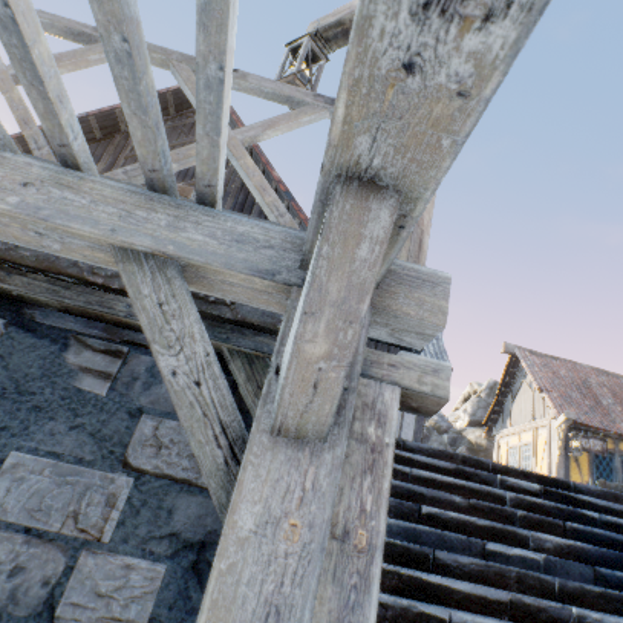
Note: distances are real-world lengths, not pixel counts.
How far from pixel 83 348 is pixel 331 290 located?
1542 millimetres

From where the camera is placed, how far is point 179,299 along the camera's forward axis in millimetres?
1506

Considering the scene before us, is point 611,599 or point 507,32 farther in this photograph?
point 611,599

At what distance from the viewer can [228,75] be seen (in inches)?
42.5

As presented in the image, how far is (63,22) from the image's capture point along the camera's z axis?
278cm

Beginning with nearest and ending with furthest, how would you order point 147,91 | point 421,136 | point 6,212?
1. point 421,136
2. point 147,91
3. point 6,212

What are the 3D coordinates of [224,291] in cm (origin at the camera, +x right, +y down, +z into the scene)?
(-29, -8, 169)

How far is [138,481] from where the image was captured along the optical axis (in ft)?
6.74

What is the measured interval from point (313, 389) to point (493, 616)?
3.82 meters

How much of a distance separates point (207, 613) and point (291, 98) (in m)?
2.53

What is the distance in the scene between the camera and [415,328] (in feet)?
5.23

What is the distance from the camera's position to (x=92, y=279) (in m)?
2.22

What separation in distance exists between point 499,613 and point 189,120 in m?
9.24

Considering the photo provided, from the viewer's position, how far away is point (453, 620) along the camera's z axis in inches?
149

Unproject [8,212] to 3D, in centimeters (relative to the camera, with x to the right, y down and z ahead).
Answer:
(-89, -30, 150)

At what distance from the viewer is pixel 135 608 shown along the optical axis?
6.10ft

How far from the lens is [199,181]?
145cm

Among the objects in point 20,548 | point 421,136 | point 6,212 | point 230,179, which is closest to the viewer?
point 421,136

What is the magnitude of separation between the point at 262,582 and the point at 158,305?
0.78 metres

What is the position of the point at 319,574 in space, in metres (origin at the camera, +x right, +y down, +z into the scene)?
(0.02, 0.63, 1.26)

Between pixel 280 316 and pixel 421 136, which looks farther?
pixel 280 316

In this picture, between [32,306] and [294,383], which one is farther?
[32,306]

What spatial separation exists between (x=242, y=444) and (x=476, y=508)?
468 centimetres
